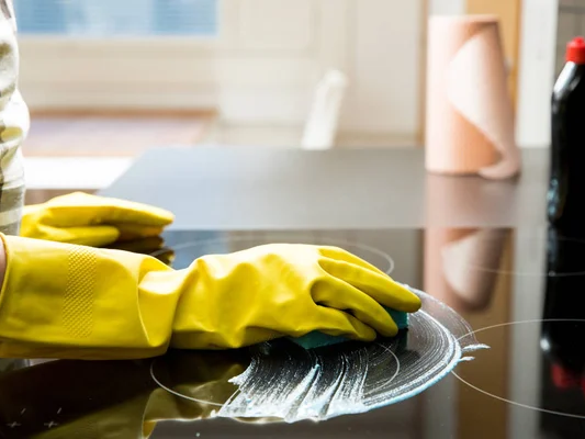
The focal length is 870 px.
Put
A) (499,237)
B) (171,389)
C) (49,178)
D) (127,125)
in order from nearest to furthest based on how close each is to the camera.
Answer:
(171,389), (499,237), (49,178), (127,125)

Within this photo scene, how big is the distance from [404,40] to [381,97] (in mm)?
218

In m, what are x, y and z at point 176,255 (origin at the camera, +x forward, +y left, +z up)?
(0.90, 0.12, -0.04)

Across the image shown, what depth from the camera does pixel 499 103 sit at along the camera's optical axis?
125 centimetres

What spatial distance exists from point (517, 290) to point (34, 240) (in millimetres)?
428

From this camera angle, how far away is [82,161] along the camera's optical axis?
2.32 meters

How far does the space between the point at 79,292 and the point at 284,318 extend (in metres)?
0.14

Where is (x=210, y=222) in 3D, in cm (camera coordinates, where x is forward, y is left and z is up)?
(106, 10, 0)

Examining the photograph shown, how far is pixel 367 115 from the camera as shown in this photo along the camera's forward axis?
3.18 m

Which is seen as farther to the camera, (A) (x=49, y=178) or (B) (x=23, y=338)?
(A) (x=49, y=178)

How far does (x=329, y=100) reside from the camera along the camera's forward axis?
2601 millimetres

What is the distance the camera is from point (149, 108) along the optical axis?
3220mm

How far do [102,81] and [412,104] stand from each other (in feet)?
3.77

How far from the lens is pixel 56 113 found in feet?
10.5

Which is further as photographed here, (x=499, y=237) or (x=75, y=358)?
(x=499, y=237)

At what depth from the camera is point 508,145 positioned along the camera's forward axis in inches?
50.5

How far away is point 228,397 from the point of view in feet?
1.79

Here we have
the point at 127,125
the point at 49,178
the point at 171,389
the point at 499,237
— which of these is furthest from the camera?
the point at 127,125

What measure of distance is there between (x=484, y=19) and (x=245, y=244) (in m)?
0.53

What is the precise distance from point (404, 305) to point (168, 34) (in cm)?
279

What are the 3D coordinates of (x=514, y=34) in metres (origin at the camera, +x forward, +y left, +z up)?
(2.09, -0.54, 0.45)

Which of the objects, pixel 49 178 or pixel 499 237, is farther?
pixel 49 178

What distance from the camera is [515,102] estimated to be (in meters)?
2.10
